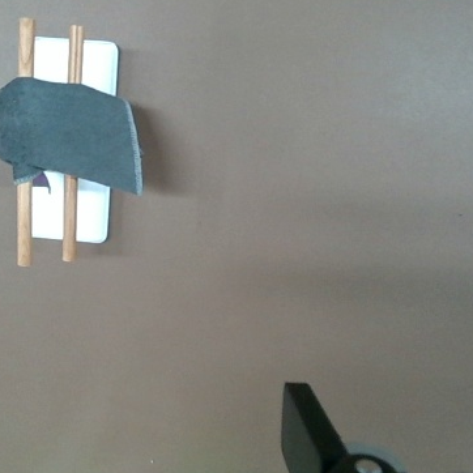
Is the wooden rod at pixel column 77, row 33 to the gripper's left or to its right? -> Left.
Is the towel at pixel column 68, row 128 to the gripper's left or to its right? -> Left.
Given the gripper's current pointing direction, how far ahead of the fingertips is the wooden rod at pixel column 77, row 33? -> 13.7 inches.
On the wrist camera, does the arm need to shift up or down to be pointed dead at the towel? -> Up.
